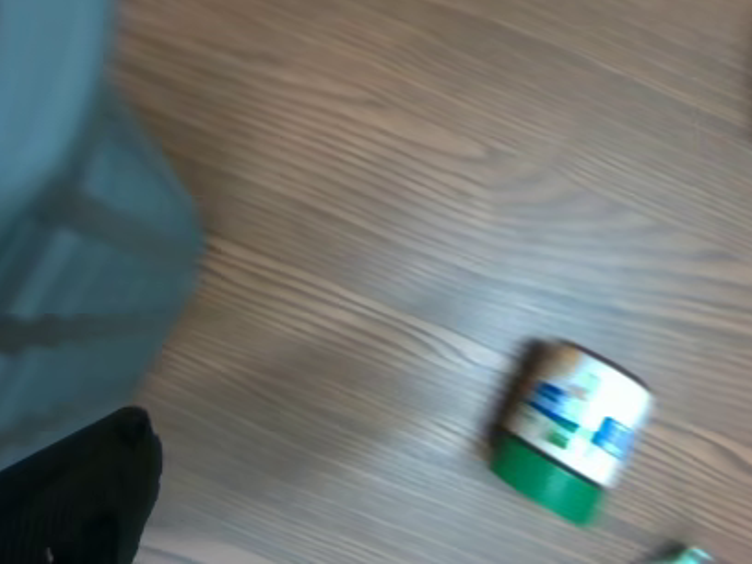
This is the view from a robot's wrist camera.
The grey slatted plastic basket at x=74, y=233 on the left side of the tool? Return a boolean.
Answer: True
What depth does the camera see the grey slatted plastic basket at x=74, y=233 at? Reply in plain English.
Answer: Looking through the camera, the grey slatted plastic basket at x=74, y=233 is about 16.3cm away.
